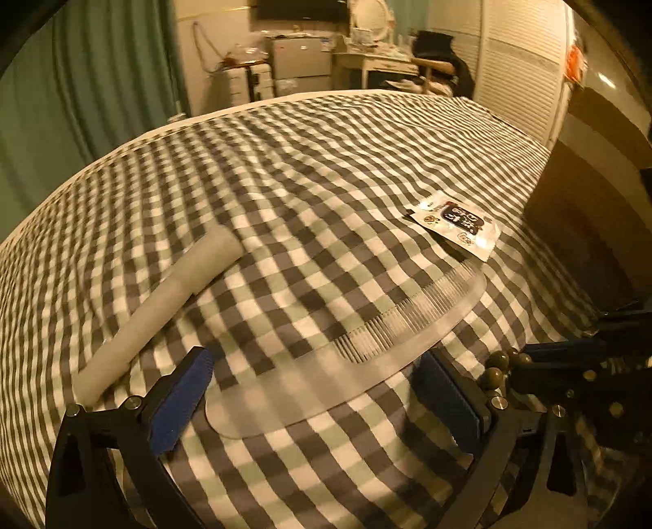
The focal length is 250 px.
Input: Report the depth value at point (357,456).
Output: Approx. 8.0 cm
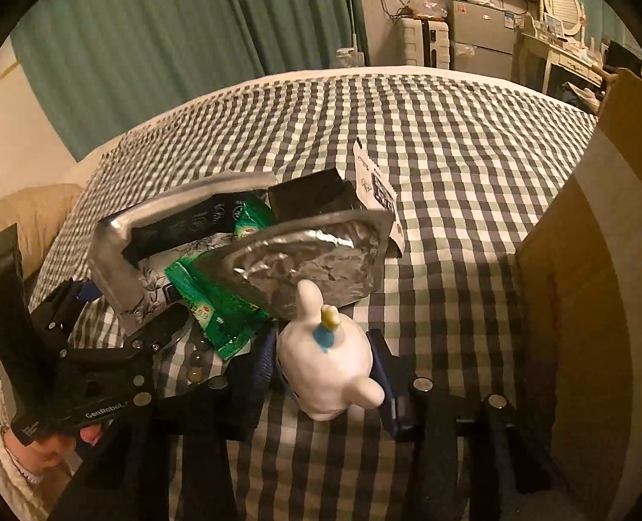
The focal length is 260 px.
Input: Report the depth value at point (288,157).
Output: Approx. 24.3 cm
